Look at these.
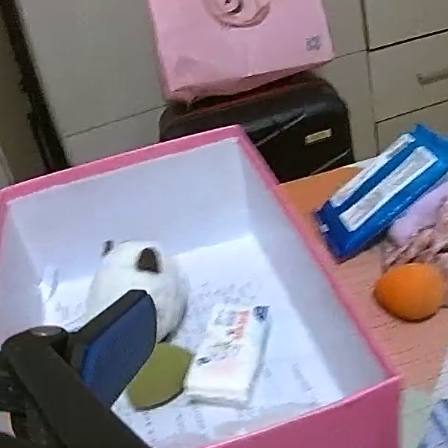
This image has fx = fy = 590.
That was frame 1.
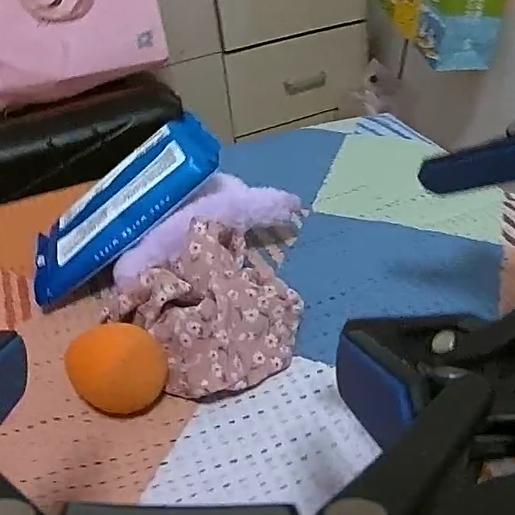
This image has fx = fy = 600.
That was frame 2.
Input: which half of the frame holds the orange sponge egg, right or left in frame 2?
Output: Left.
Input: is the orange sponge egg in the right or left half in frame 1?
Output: Right.
